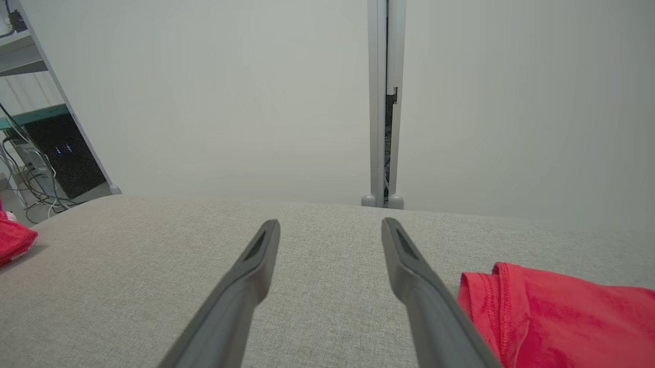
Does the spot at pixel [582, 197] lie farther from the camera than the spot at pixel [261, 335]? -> Yes
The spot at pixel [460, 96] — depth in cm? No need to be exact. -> 51 cm
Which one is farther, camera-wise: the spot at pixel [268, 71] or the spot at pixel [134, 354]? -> The spot at pixel [268, 71]
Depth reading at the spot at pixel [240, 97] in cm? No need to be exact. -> 64 cm
